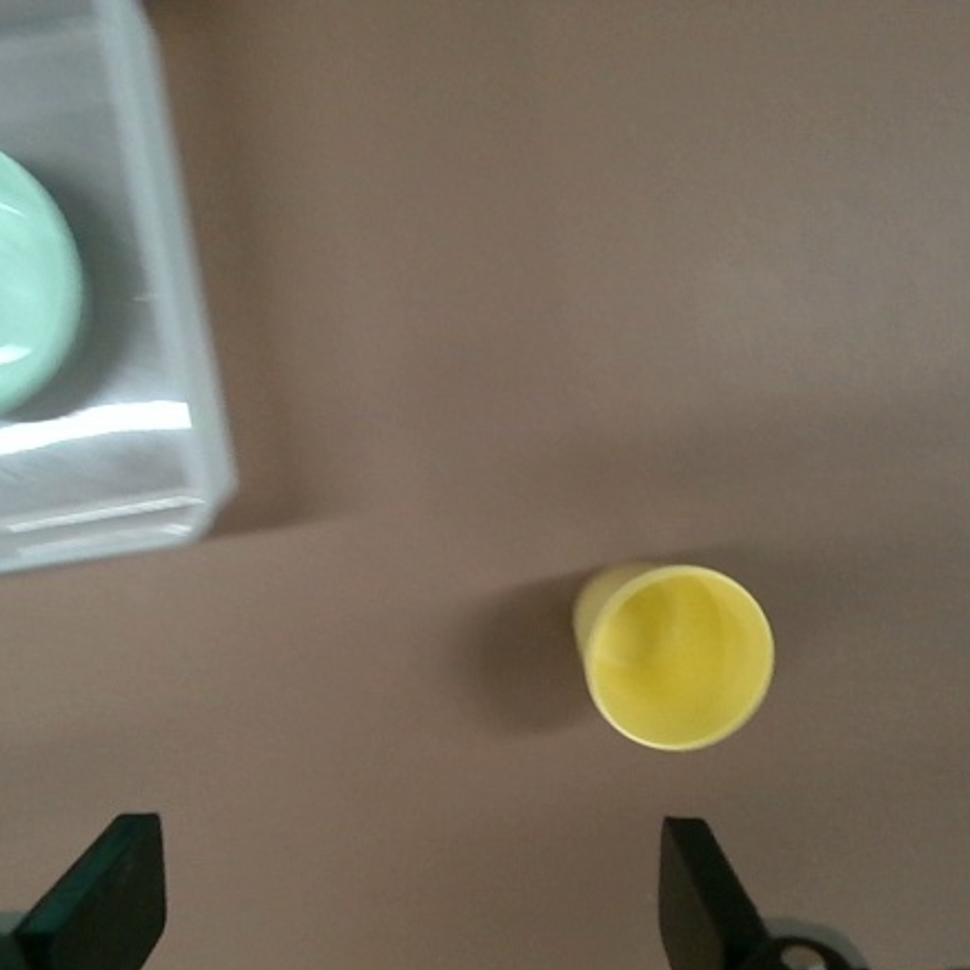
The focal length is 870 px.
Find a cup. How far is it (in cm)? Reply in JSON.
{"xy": [672, 635], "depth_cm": 42.3}
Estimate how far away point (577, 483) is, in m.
0.42
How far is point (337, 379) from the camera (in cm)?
40.8
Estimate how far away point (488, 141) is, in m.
0.40
